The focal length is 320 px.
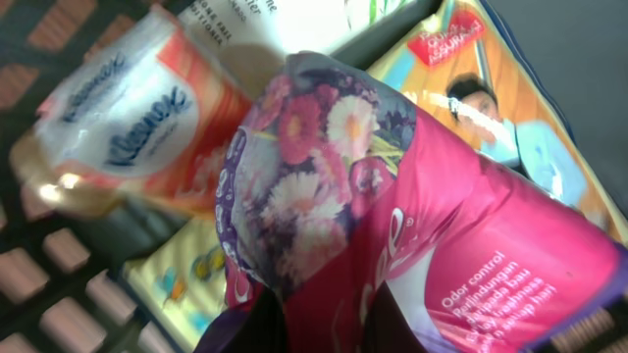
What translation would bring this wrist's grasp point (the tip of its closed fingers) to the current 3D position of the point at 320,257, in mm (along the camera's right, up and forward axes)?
(2, 16, -25)

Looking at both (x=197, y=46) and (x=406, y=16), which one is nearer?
(x=197, y=46)

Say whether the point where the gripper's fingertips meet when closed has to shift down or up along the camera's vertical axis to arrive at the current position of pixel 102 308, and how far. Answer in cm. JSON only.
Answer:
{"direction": "down", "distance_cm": 2.9}

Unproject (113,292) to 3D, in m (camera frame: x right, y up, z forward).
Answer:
(-0.102, -0.058, 0.159)

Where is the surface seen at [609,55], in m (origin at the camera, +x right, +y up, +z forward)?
(0.137, 0.057, 0.147)

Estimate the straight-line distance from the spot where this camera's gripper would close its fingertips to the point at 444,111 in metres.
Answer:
0.089

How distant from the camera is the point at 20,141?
0.412 feet

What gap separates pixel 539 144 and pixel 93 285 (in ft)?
0.700

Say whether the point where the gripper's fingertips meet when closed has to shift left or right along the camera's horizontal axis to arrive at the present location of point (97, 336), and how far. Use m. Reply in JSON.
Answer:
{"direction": "left", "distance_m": 0.097}

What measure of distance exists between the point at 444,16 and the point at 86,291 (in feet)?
0.670

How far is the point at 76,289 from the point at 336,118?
0.152 metres

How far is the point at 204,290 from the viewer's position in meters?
0.152

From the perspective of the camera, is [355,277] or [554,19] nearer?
[355,277]

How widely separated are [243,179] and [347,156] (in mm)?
26

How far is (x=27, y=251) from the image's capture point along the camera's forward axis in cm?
14.1

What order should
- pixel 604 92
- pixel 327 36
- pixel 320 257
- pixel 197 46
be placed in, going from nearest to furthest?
pixel 320 257
pixel 197 46
pixel 327 36
pixel 604 92

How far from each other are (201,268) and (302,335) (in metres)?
0.097

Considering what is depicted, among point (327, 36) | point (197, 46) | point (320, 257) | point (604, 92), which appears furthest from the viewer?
point (604, 92)

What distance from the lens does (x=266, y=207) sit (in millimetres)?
75

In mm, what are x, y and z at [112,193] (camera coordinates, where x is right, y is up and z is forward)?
(-87, -7, 136)

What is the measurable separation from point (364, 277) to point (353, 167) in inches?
0.98

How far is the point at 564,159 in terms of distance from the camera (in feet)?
0.443

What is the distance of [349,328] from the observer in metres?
0.069

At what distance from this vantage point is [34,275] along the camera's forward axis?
0.451 ft

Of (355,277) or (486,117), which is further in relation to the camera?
(486,117)

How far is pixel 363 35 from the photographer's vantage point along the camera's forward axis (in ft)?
0.448

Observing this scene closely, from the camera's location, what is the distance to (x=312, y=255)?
0.071 meters
